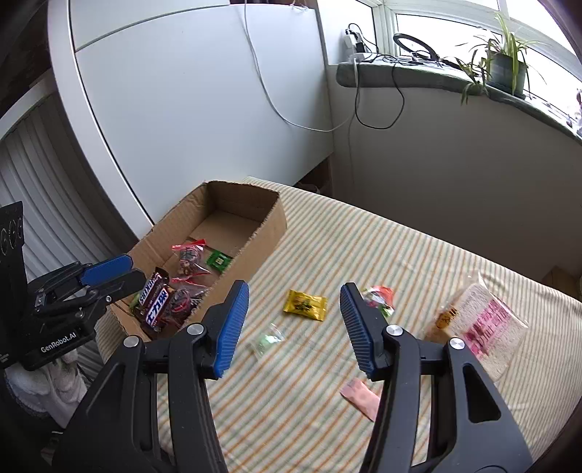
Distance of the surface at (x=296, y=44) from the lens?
around 17.0 in
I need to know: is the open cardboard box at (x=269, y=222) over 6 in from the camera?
yep
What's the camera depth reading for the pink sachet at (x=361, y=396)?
around 6.2 in
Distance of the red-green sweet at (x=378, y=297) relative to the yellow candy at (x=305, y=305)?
around 3.1 in
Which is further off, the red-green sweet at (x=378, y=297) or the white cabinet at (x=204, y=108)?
the white cabinet
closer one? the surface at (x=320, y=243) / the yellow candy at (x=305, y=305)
the yellow candy at (x=305, y=305)
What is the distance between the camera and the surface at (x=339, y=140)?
around 27.3 in
